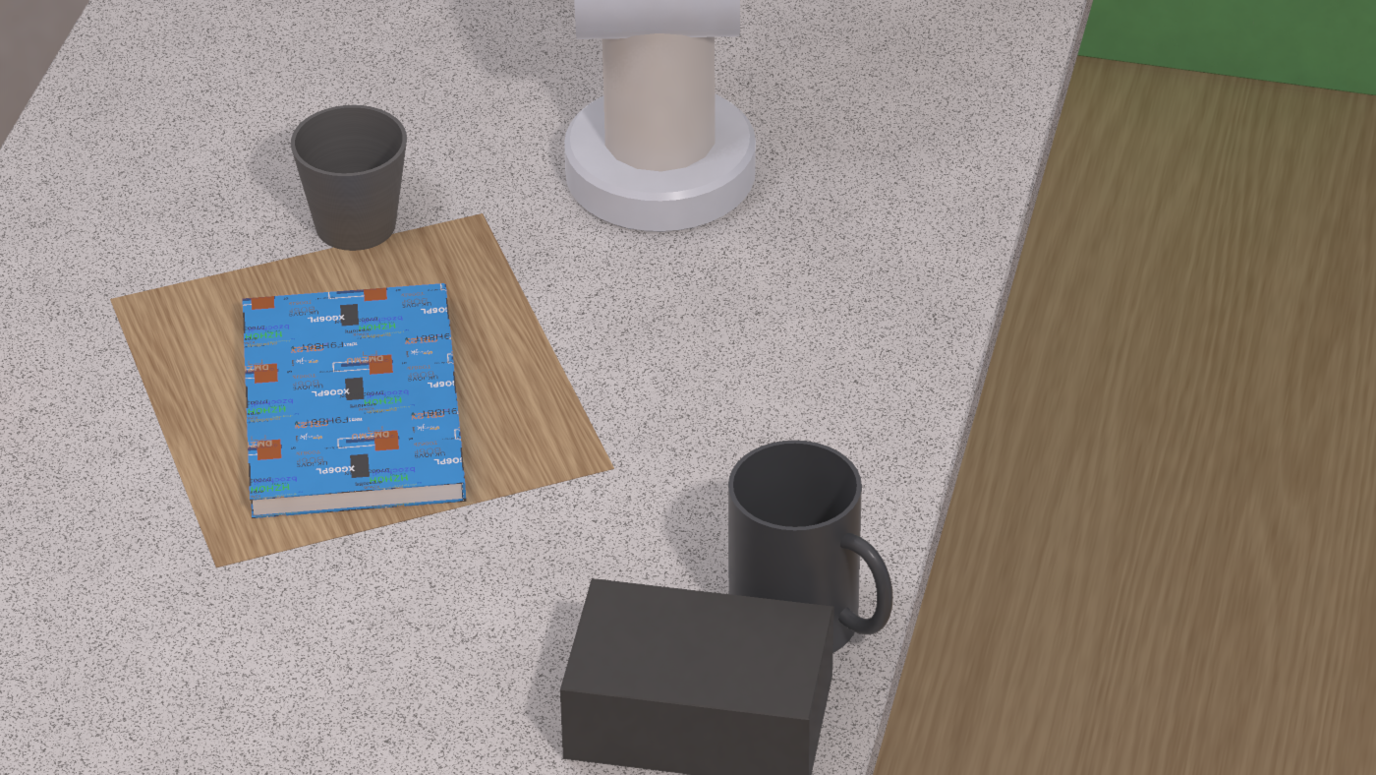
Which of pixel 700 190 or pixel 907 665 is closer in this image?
pixel 700 190

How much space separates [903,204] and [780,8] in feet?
0.82

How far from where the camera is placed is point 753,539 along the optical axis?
2.46m

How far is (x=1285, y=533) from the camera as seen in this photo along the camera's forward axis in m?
3.97

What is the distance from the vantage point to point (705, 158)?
284.3cm

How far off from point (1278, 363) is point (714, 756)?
1.85 metres

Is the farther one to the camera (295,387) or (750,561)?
(295,387)

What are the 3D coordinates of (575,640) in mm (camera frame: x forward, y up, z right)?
(2445, -153, -68)

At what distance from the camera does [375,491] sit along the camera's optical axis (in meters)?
2.62

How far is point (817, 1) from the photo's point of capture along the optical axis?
3044 mm

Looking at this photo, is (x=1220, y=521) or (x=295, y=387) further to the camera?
(x=1220, y=521)

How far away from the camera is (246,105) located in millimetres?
2953

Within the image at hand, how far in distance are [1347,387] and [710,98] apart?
148.0 cm

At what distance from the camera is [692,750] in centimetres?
242.9

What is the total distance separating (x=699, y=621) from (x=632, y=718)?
78 mm

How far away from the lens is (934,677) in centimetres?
382.5

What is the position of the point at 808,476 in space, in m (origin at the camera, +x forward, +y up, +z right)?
(2.517, -0.055, 0.075)
